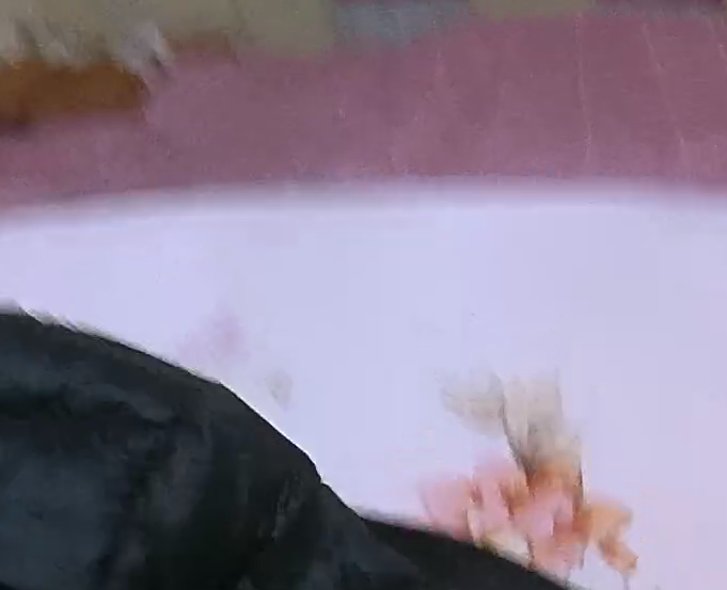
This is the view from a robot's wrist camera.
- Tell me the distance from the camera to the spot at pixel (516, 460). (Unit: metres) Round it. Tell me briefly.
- About 0.26 metres.
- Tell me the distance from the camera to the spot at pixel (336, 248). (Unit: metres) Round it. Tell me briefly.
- About 0.40 metres.
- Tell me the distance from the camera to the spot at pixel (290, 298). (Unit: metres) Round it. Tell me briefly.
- About 0.36 metres.
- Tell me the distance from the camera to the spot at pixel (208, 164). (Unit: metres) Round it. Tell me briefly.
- About 1.26 metres.
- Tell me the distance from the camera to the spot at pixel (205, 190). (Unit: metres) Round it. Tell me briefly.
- About 1.17 metres.
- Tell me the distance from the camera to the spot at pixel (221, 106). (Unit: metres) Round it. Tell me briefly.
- About 1.51 metres.
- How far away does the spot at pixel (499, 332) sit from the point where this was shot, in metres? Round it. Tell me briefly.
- Close to 0.33 metres.
